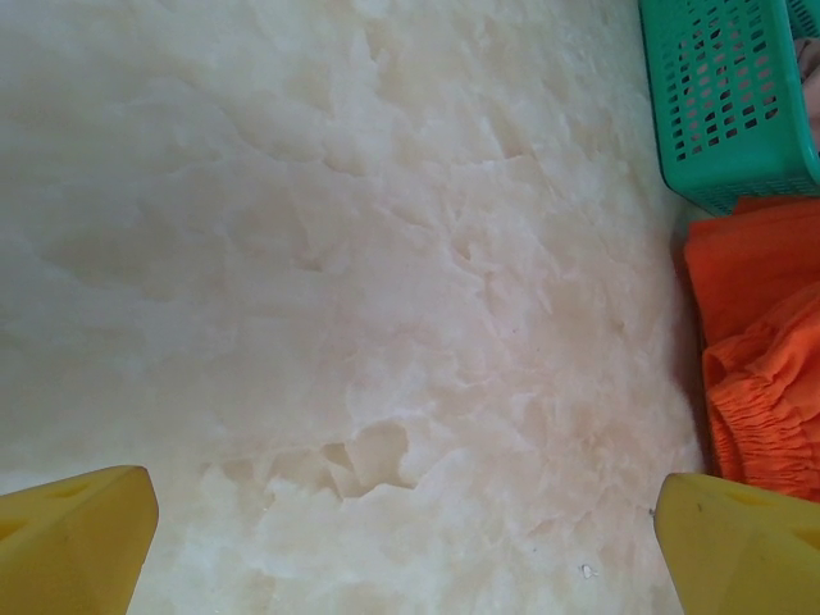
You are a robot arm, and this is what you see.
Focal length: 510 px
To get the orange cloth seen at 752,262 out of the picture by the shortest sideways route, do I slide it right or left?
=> Right
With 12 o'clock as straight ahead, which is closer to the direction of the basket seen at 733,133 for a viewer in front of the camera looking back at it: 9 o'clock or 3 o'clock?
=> 9 o'clock
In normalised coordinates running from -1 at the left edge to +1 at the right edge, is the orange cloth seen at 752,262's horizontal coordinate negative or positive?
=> Positive
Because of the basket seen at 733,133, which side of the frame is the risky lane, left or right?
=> Right
